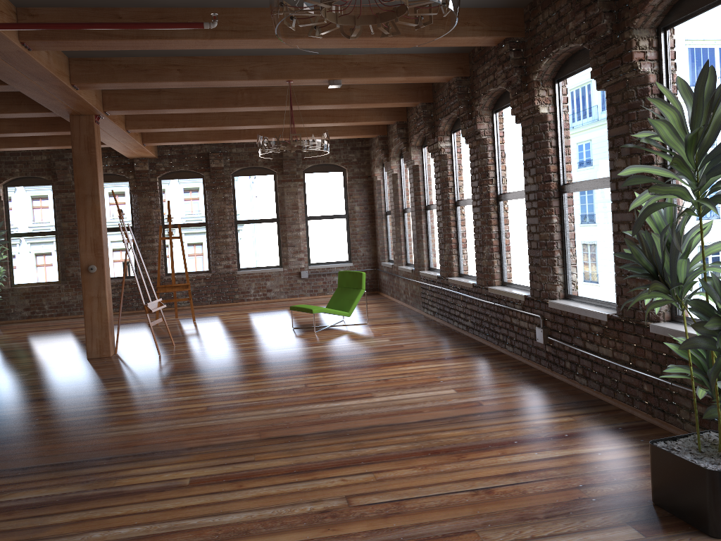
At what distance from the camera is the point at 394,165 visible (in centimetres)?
1145

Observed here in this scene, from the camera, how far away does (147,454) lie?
4293mm

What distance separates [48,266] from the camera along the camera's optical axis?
12.5 meters

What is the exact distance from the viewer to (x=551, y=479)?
137 inches

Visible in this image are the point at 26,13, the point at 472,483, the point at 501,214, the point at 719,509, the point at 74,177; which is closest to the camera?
the point at 719,509

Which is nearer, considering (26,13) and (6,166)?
(26,13)

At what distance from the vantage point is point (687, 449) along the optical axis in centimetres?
307

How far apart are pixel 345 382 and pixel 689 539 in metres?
3.53

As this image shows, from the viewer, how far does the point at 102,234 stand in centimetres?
792

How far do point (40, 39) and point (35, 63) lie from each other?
0.55m

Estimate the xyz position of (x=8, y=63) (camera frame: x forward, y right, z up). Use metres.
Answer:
(5.45, -3.07, 1.56)

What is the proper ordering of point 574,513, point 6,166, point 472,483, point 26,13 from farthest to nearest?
point 6,166 → point 26,13 → point 472,483 → point 574,513

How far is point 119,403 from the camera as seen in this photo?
5.65 m

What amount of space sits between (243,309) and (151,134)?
3.66 meters

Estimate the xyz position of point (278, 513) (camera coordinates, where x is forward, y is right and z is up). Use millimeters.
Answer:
(3272, -430, -1424)

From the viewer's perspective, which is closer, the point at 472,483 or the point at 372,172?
the point at 472,483

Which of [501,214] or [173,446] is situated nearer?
[173,446]

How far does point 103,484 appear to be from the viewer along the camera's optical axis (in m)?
3.80

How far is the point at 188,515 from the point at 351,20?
265 centimetres

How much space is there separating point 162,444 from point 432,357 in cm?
321

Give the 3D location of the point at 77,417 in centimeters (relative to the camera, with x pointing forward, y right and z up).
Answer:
(530, -241, -149)

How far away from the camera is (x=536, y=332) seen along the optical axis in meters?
5.88

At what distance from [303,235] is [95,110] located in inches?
241
